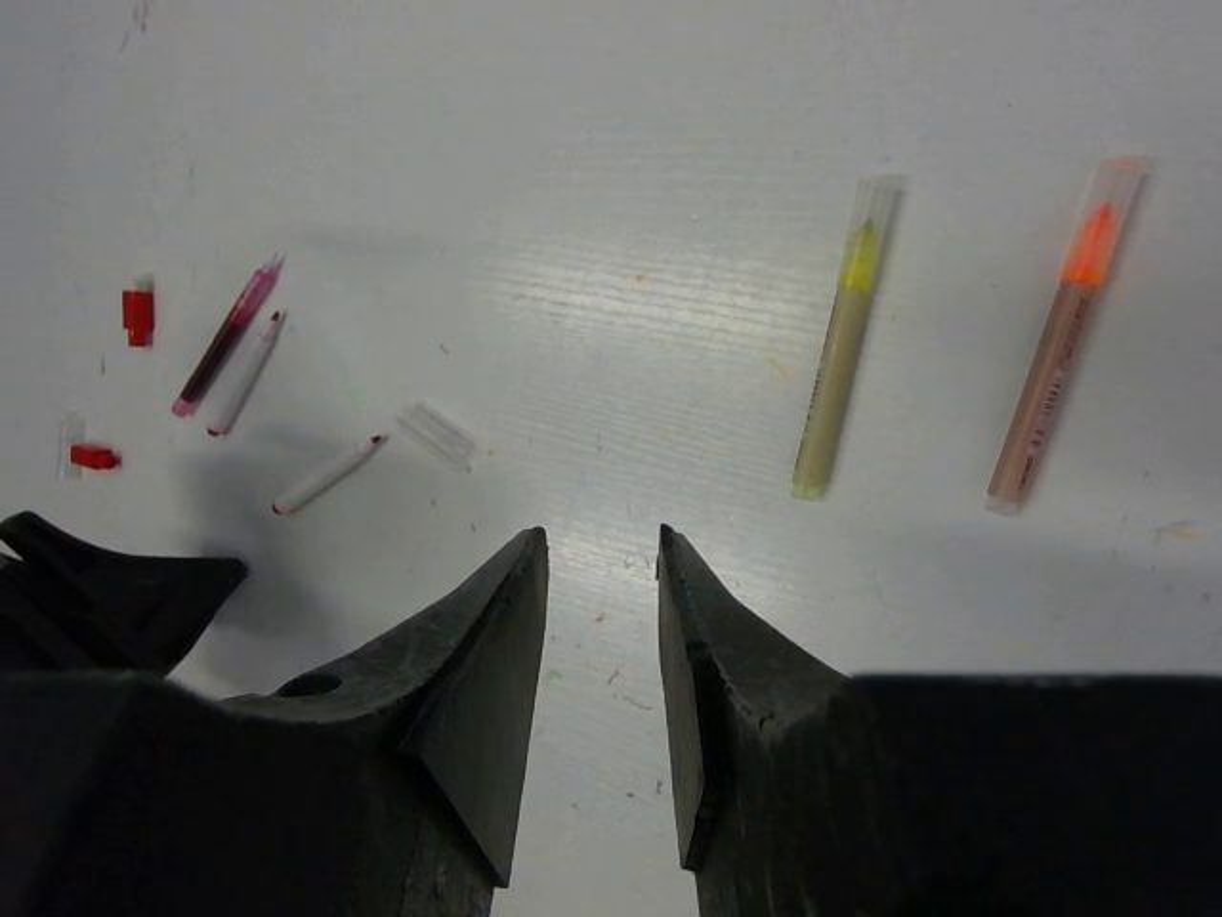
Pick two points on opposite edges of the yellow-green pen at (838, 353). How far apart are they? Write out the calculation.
Real span ≈ 12.2 cm
Edge pixels: (803, 497), (882, 178)
Span in pixels = sqrt((882 - 803)^2 + (497 - 178)^2) = 329 px
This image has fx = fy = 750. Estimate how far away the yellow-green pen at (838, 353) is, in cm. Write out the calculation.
Distance = focal length * real span / span in pixels = 750 * 12.2 / 329 = 27.8 cm
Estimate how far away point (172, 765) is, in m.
0.035
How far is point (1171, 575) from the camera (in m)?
0.246
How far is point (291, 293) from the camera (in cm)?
40.5
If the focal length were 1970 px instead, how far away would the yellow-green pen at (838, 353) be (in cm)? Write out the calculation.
Distance = focal length * real span / span in pixels = 1970 * 12.2 / 329 = 73.1 cm
